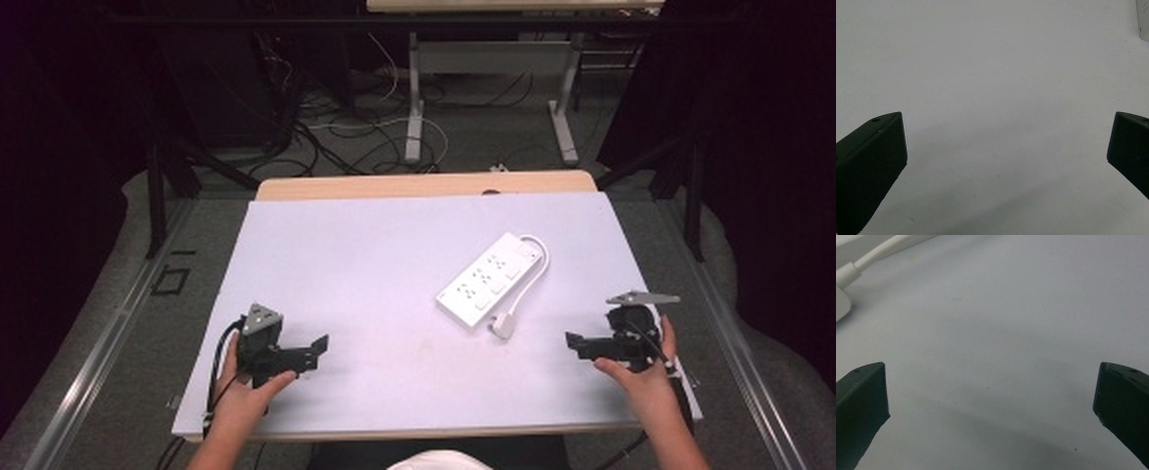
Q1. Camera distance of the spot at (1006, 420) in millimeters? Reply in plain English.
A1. Measured from the camera, the spot at (1006, 420) is 134 millimeters away.

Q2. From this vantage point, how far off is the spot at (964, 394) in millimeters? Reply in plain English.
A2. The distance from the camera to the spot at (964, 394) is 139 millimeters.

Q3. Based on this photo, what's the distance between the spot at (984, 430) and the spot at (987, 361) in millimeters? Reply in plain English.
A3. The 3D distance between the spot at (984, 430) and the spot at (987, 361) comes to 41 millimeters.

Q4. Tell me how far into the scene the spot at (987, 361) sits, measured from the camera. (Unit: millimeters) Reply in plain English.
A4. The spot at (987, 361) sits 148 millimeters from the camera.

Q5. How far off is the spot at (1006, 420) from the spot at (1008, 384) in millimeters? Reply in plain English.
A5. In the real scene, the spot at (1008, 384) and the spot at (1006, 420) are separated by 21 millimeters, point to point.

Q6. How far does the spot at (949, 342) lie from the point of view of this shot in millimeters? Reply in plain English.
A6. Measured from the camera, the spot at (949, 342) is 153 millimeters away.

